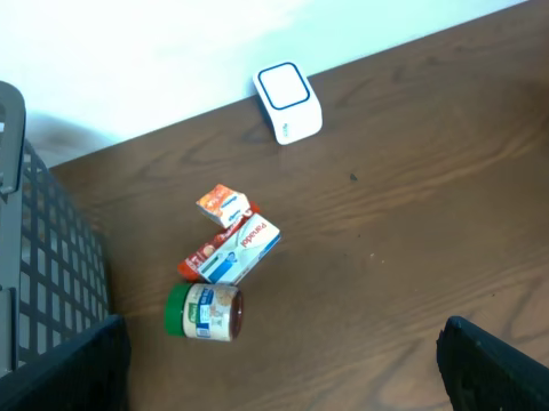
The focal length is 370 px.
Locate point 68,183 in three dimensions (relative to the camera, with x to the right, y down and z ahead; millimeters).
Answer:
(-371, -40, 671)

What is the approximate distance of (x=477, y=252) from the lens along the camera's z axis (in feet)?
1.71

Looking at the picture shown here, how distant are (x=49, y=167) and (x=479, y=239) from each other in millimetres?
746

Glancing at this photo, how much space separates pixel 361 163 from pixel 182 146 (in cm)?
32.7

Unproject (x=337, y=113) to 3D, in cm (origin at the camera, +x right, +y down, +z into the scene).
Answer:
(11.9, -17.3, 69.7)

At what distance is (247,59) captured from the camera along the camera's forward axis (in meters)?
0.68

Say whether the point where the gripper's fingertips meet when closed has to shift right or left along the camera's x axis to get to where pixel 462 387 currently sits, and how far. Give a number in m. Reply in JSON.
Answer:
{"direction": "right", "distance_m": 0.042}

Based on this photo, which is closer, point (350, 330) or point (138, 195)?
point (350, 330)

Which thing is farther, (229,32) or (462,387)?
(229,32)

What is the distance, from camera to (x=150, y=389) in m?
0.47

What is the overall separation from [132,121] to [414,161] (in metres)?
0.51

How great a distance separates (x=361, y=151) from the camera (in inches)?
25.32

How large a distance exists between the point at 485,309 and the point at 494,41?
1.954 ft

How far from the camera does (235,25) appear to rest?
0.62m

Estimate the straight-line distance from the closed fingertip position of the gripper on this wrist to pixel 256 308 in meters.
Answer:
0.43

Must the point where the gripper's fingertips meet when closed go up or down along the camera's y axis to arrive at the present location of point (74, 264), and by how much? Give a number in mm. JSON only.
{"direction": "down", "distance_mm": 32}

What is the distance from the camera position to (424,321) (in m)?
0.48

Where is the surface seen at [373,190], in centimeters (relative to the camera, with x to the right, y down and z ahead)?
(16.0, -2.5, 59.8)

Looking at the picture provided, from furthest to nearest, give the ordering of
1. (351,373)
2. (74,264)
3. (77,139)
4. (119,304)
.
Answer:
(77,139) > (119,304) > (351,373) > (74,264)

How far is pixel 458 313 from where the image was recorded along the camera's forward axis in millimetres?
480

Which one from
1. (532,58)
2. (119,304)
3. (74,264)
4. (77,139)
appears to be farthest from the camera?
(532,58)

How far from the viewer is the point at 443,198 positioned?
1.887ft

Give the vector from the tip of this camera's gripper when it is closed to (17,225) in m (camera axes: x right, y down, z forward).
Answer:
(-0.204, -0.018, 0.200)

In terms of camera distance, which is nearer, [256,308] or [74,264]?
[74,264]

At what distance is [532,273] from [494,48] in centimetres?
50.6

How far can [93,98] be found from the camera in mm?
629

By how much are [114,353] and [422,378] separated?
448mm
